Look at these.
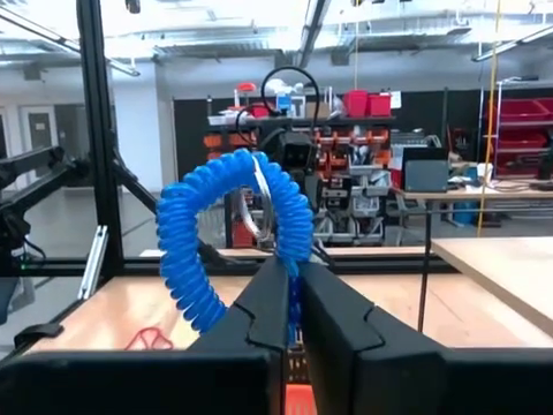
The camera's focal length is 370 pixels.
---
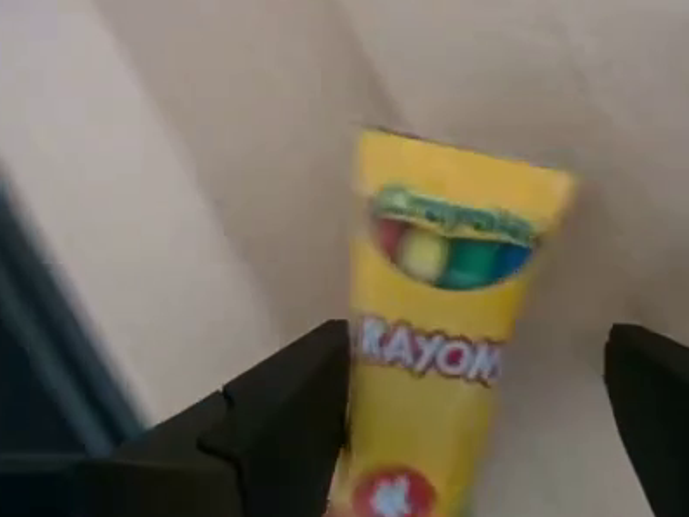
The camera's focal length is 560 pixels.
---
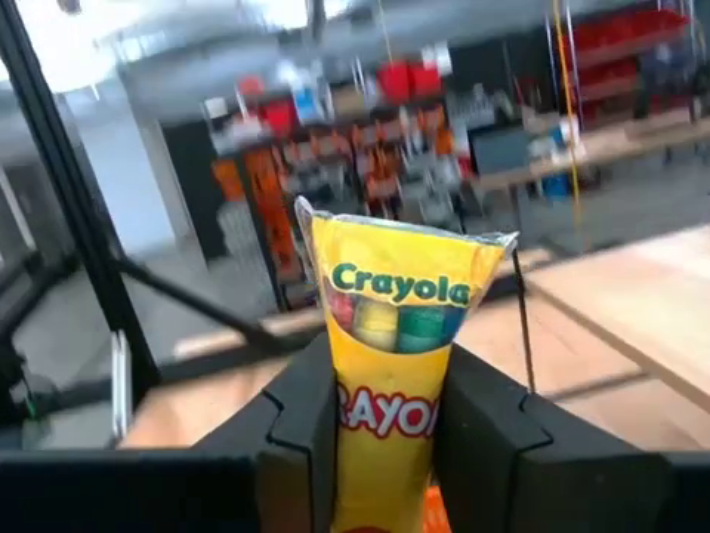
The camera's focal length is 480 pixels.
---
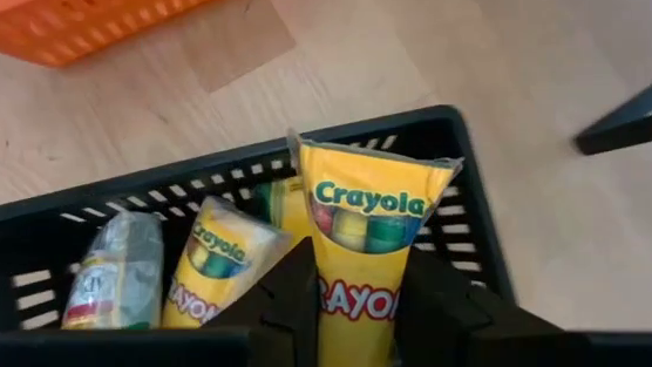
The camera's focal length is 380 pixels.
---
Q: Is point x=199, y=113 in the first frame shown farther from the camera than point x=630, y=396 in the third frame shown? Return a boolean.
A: True
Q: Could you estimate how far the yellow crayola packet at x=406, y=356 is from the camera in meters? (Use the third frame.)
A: 0.08 metres.
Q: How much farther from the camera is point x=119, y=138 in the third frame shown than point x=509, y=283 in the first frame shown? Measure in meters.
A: 3.48 metres.
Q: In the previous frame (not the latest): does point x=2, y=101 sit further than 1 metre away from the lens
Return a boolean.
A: True
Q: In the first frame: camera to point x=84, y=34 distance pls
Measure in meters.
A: 0.67 metres.
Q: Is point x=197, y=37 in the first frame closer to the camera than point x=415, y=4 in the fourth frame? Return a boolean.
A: False
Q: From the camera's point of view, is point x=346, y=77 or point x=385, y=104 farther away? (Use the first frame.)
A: Point x=346, y=77.
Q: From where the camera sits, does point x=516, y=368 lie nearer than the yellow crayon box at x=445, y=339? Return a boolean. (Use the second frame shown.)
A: False
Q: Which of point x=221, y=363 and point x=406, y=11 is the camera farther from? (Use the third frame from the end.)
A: Point x=221, y=363.
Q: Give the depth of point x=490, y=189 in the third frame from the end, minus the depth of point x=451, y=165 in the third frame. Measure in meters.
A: -2.23 metres.
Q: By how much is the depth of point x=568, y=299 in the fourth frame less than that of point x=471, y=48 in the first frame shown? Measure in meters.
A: 3.94 metres.
